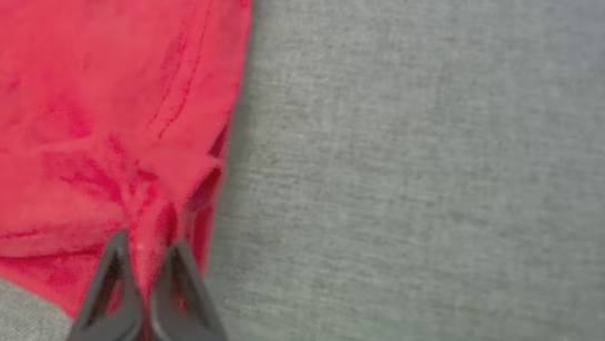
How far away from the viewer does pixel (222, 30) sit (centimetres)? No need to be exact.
Its depth is about 15 cm.

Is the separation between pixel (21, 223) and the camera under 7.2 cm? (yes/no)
No

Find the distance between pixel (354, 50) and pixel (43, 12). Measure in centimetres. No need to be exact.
approx 9 cm

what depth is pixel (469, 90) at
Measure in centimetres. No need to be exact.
Depth: 16 cm.

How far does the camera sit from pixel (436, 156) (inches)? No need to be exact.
Roughly 6 in.

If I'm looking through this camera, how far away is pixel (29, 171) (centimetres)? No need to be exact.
Maybe 12 cm.

